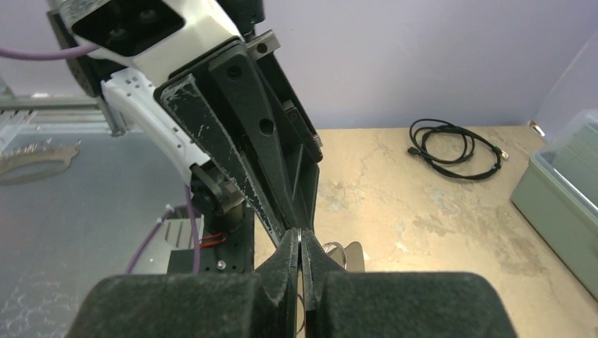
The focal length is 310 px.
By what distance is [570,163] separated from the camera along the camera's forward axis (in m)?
0.489

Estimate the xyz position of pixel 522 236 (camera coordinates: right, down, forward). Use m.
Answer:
(0.394, 0.114, 0.547)

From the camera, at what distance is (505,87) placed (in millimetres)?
737

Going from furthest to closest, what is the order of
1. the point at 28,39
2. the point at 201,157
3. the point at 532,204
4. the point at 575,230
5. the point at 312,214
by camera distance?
1. the point at 28,39
2. the point at 532,204
3. the point at 575,230
4. the point at 201,157
5. the point at 312,214

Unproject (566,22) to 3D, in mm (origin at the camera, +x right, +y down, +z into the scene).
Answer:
(552, -319, 639)

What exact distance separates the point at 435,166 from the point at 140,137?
64.0 centimetres

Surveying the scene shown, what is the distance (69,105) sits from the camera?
0.722 meters

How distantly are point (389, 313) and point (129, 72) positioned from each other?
51.6 centimetres

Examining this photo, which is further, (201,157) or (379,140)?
(379,140)

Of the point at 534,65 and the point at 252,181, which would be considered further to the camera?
the point at 534,65

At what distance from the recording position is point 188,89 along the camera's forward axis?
0.524 ft

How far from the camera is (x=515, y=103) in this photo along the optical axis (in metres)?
0.775

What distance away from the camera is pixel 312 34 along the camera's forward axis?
23.51 inches

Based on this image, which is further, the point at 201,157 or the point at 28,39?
the point at 28,39

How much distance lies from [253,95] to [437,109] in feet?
2.305

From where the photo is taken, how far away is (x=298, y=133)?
0.203 metres

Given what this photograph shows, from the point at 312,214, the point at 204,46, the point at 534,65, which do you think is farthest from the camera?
the point at 534,65

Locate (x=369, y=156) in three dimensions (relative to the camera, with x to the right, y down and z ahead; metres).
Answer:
(0.143, -0.036, 0.673)

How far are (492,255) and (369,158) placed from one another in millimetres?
291

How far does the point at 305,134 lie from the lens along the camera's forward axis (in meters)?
0.207

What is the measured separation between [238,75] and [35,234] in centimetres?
54.4

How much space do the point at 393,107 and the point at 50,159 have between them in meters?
0.749

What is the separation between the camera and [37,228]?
1.640 feet
